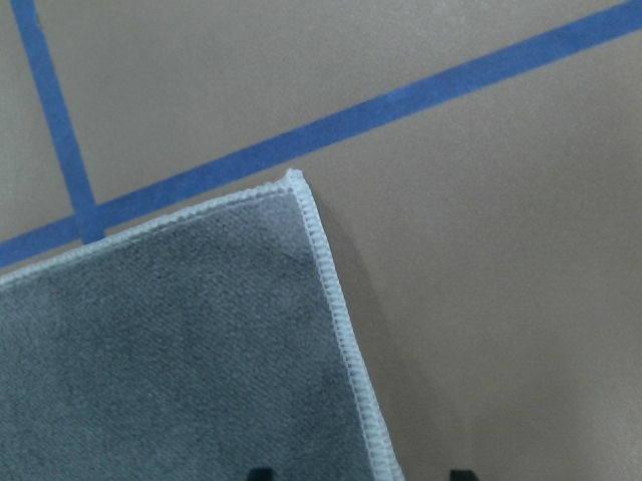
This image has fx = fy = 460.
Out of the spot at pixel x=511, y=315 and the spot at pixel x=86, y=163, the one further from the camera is the spot at pixel x=86, y=163.
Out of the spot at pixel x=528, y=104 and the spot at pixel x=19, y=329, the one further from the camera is the spot at pixel x=19, y=329.
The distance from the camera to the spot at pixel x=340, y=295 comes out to 6.3 inches.
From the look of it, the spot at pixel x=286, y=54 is 6.6 inches from the camera.
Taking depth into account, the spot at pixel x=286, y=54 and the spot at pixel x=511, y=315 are 4.7 inches apart.
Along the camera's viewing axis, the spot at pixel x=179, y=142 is 6.9 inches out.
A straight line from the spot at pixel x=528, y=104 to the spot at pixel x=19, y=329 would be 8.2 inches long.
